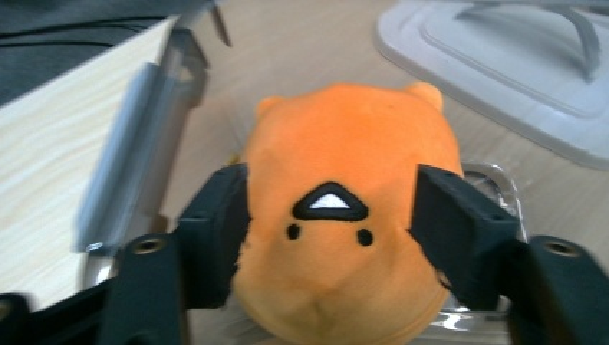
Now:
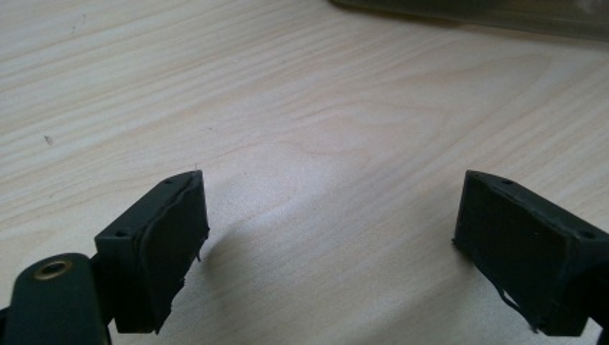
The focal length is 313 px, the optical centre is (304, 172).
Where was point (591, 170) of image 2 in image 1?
out of view
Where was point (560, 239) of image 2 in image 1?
on the gripper
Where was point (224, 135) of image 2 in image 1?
out of view
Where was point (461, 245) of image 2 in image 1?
on the gripper
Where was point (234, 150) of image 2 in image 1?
out of view
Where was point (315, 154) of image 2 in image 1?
out of view
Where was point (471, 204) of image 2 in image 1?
on the gripper
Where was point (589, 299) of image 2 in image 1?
on the gripper
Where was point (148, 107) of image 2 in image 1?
out of view
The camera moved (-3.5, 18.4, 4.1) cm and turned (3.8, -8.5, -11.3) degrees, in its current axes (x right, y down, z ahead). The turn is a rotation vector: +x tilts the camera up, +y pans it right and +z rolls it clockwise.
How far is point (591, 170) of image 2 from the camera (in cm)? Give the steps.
Same point in image 1: out of view, so can't triangulate
Estimated depth ≈ 10.9 cm
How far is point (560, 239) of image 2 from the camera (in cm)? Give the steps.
Same point in image 1: it moves with the camera, so can't triangulate
Estimated depth ≈ 6.0 cm
